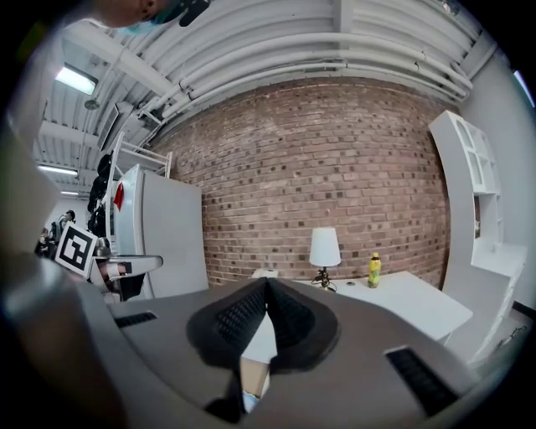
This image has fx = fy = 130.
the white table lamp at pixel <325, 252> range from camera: 21.9 inches
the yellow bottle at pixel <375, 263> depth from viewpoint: 22.0 inches
